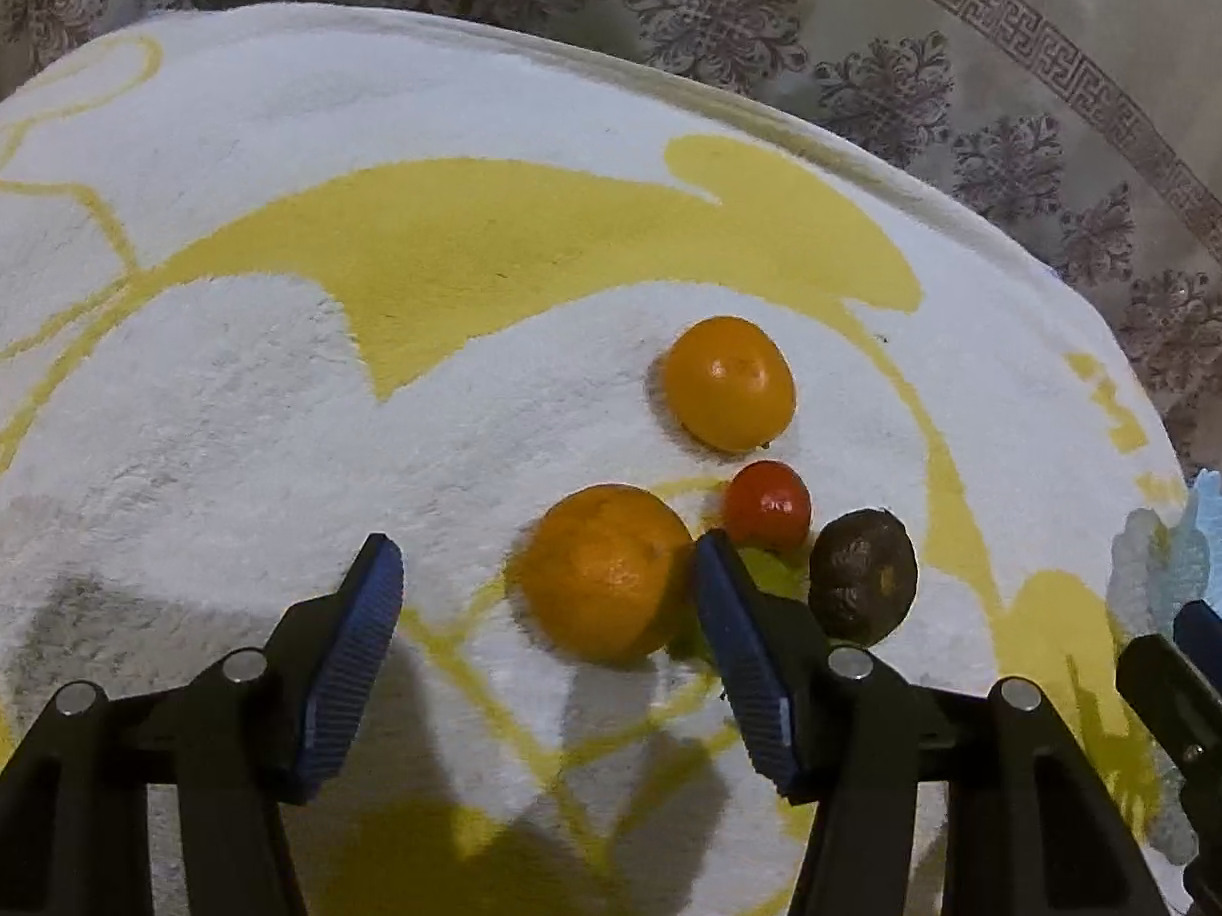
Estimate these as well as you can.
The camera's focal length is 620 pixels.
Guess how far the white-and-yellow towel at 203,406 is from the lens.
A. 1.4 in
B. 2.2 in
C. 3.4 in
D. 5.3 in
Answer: D. 5.3 in
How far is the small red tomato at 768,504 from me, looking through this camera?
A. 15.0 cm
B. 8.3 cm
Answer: A. 15.0 cm
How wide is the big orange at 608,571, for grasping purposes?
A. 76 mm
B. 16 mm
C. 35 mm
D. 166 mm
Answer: C. 35 mm
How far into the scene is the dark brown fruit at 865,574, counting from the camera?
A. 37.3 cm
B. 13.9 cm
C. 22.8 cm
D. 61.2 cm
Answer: B. 13.9 cm
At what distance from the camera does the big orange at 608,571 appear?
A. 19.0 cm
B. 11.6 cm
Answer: B. 11.6 cm
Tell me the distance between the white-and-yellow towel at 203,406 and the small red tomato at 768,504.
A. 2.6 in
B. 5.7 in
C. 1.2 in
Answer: B. 5.7 in
